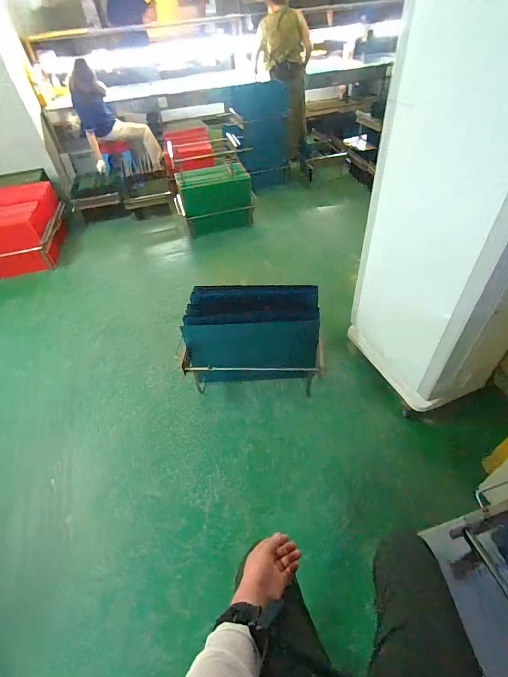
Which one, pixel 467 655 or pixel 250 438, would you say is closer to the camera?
pixel 467 655

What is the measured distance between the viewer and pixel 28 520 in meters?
1.53

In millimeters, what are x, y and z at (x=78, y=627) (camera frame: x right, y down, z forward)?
(-620, 1022, 1184)

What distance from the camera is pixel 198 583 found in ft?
4.16

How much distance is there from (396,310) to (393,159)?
0.66 m

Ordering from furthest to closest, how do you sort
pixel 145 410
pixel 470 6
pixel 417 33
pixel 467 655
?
pixel 145 410 → pixel 417 33 → pixel 470 6 → pixel 467 655

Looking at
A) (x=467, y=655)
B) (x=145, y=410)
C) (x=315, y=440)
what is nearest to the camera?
(x=467, y=655)

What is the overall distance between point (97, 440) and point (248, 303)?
42.57 inches

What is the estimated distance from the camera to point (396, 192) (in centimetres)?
133.2

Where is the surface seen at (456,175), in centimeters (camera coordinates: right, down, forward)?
(65.3, -52.4, 107.8)

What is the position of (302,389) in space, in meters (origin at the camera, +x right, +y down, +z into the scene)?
(0.258, 0.268, 1.777)

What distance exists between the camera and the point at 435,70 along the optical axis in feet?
3.38

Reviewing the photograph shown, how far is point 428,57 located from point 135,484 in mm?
1981

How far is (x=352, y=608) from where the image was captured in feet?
3.99

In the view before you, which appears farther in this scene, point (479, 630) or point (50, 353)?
point (50, 353)

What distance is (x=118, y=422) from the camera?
5.892 feet

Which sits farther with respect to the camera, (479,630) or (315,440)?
(315,440)

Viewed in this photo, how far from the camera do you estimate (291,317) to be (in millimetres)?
1791

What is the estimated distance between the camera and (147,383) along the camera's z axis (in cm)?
186.8

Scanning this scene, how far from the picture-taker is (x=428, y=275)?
1379mm

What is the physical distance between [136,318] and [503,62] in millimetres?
2129

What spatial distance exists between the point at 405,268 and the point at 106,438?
1.70m

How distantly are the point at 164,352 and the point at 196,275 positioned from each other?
1.07 meters
